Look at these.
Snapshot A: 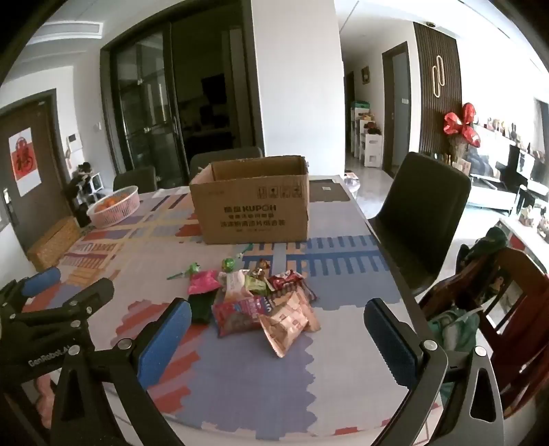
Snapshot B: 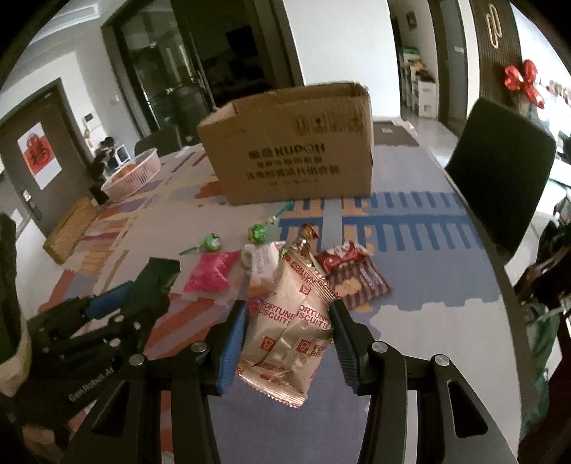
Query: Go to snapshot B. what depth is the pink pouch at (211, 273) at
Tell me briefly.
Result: The depth is 23.3 cm.
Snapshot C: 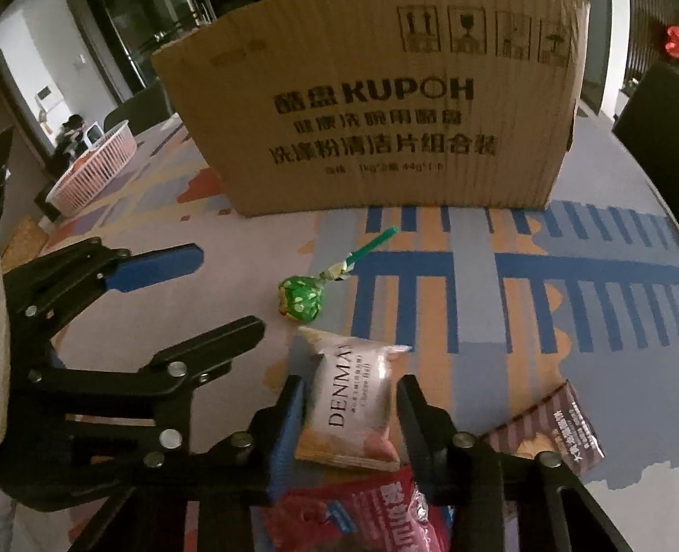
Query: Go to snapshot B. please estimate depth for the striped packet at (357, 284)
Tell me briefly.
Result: It's roughly 20.8 cm from the lens.
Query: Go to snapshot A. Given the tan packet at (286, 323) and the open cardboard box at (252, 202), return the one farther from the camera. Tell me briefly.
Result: The open cardboard box is the farther one.
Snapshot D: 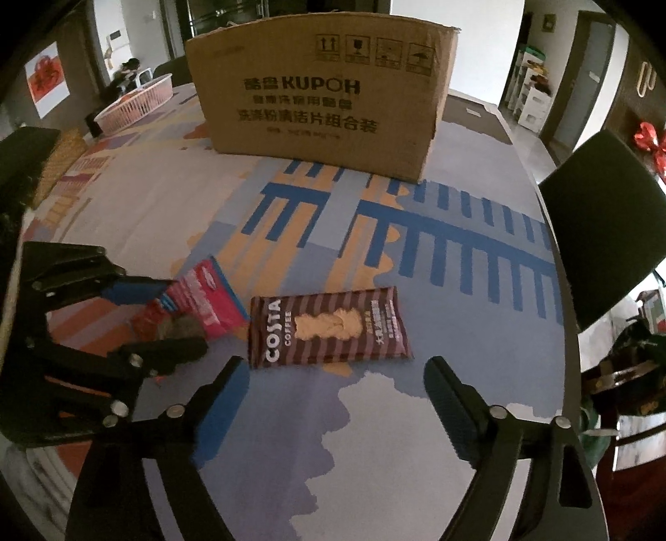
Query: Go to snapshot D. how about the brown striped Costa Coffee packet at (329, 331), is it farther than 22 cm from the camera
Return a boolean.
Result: False
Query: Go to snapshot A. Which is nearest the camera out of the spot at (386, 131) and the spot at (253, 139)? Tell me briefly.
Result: The spot at (253, 139) sits closer.
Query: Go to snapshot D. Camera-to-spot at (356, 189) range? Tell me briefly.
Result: About 21.4 cm.
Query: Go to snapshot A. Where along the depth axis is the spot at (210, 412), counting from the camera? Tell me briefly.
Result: Estimated at 17.7 cm.
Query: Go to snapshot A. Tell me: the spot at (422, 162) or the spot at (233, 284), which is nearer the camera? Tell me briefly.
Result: The nearer one is the spot at (233, 284).
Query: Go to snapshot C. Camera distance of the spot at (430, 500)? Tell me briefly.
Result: The spot at (430, 500) sits about 6.0 cm away.
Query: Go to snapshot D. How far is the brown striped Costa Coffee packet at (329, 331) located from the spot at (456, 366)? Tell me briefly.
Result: approx 8.1 cm
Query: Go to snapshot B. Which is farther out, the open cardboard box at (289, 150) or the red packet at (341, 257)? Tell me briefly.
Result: The open cardboard box, it's more distant.
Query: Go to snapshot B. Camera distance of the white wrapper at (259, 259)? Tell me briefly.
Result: 23.3 cm.
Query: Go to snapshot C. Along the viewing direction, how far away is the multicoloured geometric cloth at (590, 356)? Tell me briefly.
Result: Maybe 11.2 cm.
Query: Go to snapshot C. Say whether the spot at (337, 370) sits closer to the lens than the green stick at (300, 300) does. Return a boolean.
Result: True
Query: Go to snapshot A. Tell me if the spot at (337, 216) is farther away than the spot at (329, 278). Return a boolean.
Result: True
